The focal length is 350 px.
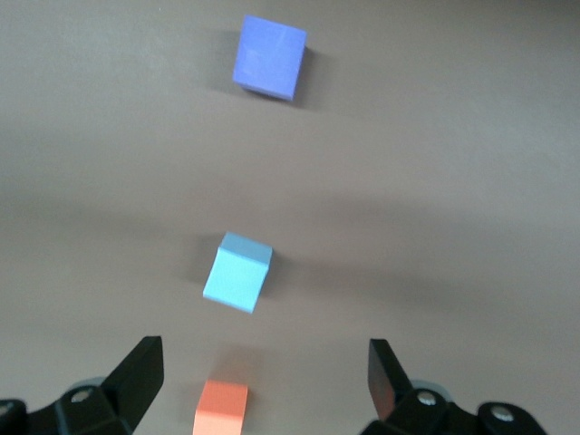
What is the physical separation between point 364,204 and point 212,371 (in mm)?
310

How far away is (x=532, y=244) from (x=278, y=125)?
1.152 ft

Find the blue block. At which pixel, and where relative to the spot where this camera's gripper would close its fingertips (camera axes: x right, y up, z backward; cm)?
[237, 273], offset (-4.9, 0.0, -22.1)

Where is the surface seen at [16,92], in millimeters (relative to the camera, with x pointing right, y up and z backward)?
(-311, 142, -392)

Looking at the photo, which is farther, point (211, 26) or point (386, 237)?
point (386, 237)

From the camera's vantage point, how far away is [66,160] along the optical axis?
412 mm

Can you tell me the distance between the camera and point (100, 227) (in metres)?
0.43

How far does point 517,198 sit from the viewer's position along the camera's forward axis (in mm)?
426

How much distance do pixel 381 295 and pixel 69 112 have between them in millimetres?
437

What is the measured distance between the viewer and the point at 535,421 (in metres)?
0.09

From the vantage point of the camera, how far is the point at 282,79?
334 mm

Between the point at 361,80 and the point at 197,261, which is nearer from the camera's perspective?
the point at 361,80

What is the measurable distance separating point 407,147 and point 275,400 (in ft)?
1.27

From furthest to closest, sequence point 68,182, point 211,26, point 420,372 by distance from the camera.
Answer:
point 420,372 → point 68,182 → point 211,26

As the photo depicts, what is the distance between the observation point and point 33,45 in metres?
0.38

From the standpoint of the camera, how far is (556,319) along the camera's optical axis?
1.534 feet

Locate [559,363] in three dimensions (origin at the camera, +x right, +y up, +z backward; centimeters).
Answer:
(37.3, -20.2, -48.5)

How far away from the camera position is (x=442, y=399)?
0.348 ft
